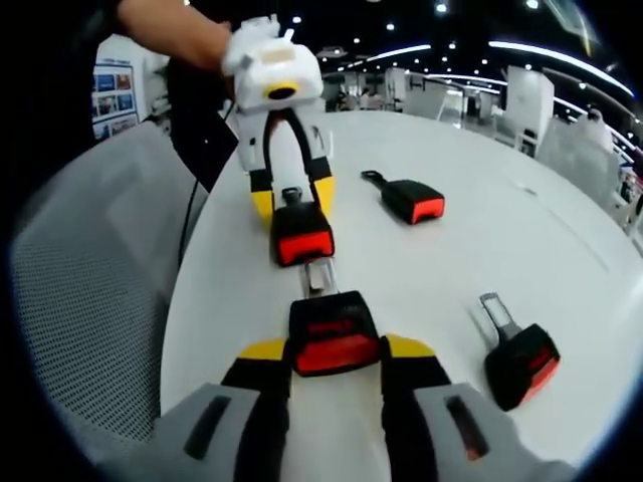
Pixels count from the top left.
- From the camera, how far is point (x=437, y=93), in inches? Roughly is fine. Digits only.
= 43
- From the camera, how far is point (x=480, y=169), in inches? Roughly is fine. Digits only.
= 14
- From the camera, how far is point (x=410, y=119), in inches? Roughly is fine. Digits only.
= 37
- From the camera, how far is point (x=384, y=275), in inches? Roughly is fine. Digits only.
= 7
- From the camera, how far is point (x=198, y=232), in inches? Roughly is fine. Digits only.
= 10
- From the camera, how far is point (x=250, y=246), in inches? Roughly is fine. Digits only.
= 8
